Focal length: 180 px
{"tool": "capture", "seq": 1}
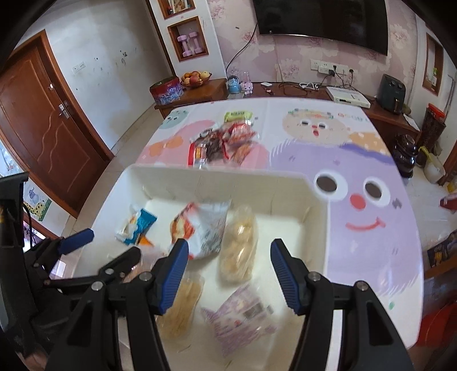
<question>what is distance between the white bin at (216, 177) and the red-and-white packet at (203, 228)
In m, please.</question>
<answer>0.069 m</answer>
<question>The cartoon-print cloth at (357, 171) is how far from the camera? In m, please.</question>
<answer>0.273 m</answer>
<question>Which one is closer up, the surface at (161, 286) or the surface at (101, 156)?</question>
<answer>the surface at (161, 286)</answer>
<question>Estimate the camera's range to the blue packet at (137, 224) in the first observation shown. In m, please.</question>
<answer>0.269 m</answer>
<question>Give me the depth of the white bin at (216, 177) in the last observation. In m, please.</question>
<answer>0.231 m</answer>
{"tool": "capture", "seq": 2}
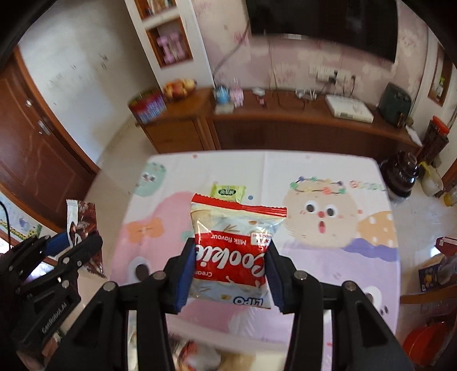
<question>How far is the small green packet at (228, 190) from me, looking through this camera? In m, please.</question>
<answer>0.367 m</answer>
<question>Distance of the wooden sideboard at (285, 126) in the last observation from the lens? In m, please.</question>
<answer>1.020 m</answer>
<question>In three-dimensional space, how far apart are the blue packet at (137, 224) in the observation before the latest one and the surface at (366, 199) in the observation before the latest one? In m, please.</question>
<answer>0.401 m</answer>
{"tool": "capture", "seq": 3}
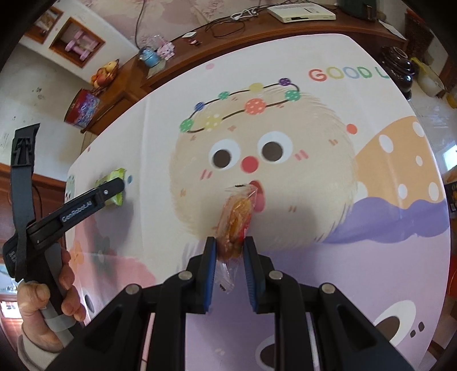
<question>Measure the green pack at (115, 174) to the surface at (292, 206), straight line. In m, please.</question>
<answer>0.212 m</answer>
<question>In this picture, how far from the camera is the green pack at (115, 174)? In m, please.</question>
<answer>0.195 m</answer>
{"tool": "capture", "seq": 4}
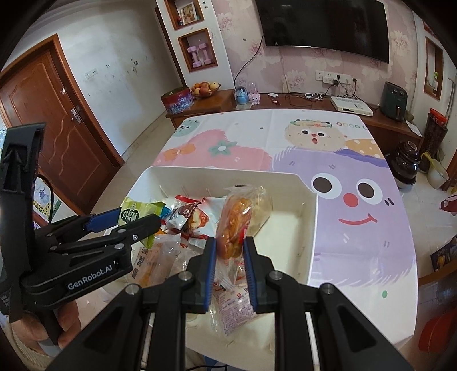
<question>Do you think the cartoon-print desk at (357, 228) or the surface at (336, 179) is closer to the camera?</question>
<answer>the cartoon-print desk at (357, 228)</answer>
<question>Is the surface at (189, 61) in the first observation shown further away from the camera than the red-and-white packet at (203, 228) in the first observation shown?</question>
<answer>yes</answer>
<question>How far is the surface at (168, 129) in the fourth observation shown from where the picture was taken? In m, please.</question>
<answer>2.180 m</answer>
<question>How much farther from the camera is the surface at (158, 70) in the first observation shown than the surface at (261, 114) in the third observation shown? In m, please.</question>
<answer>2.047 m</answer>
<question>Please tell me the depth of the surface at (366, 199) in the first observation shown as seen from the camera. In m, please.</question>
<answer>0.237 m</answer>
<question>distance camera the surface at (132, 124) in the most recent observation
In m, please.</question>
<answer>2.003 m</answer>
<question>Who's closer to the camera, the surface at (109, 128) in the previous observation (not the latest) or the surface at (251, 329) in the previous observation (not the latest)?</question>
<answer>the surface at (251, 329) in the previous observation (not the latest)</answer>
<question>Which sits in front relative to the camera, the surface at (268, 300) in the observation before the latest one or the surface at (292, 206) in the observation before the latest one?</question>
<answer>the surface at (268, 300) in the observation before the latest one</answer>
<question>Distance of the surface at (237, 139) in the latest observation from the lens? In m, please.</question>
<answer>0.463 m</answer>
